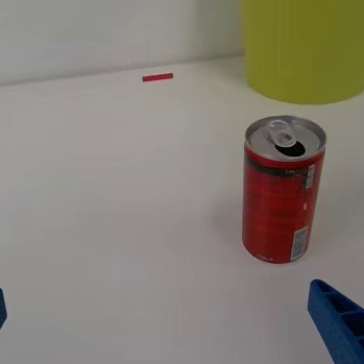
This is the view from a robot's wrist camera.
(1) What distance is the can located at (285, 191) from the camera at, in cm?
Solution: Roughly 26.6 centimeters from the viewpoint.
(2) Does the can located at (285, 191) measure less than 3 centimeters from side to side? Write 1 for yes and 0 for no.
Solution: 0
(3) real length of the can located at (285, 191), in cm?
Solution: It comes to about 10.9 centimeters.
